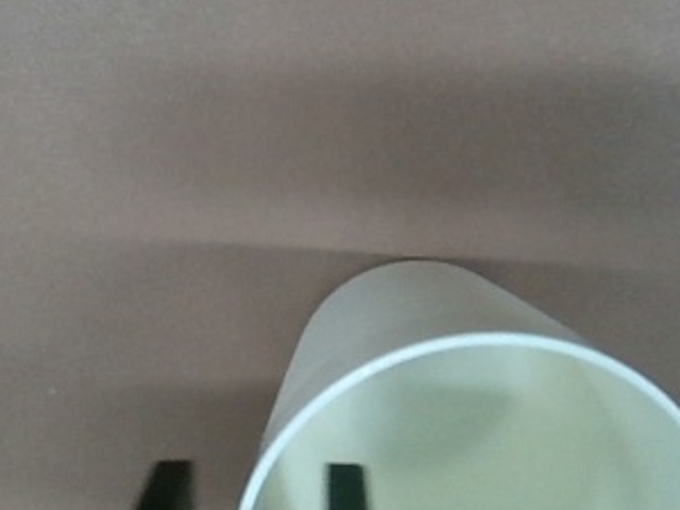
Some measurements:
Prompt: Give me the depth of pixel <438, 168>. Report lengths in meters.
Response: It's roughly 0.205 m from the lens.

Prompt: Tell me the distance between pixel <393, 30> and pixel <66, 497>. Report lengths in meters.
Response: That's roughly 0.139 m.

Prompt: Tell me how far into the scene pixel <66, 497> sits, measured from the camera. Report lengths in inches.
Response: About 8.7 in from the camera.

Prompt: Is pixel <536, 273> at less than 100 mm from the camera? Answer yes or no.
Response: no

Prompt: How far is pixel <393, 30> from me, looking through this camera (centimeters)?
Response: 19.7 cm, roughly.

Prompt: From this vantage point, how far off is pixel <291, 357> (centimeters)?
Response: 21.4 cm.

